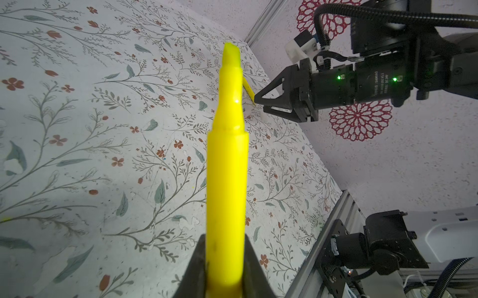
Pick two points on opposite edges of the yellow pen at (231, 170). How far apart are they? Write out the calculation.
True size ≈ 1.4 cm
Opposite edges: (207, 169), (247, 171)
Apparent size = √((247 − 207)² + (171 − 169)²) = 40 px
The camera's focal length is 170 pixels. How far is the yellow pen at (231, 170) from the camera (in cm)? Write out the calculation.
Depth = focal length × true size / apparent size = 170 × 1.4 / 40 = 5.9 cm
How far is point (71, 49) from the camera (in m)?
0.252
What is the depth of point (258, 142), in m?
0.430
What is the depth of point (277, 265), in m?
0.286
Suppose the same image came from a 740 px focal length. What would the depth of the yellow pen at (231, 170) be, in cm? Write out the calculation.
Depth = focal length × true size / apparent size = 740 × 1.4 / 40 = 25.9 cm
